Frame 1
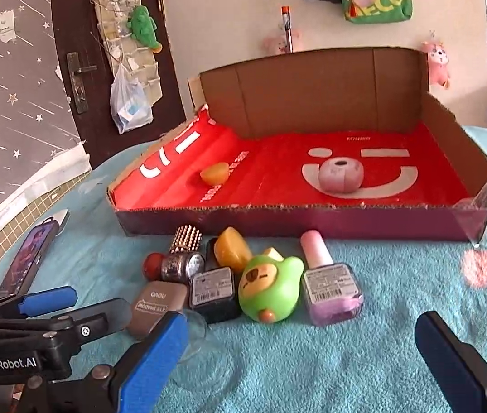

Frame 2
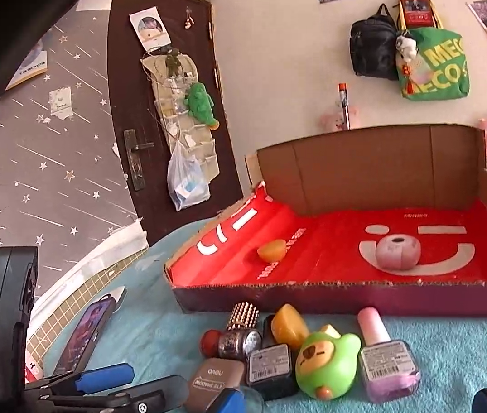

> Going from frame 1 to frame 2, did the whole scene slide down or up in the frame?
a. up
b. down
b. down
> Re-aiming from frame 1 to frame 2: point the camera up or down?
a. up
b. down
a. up
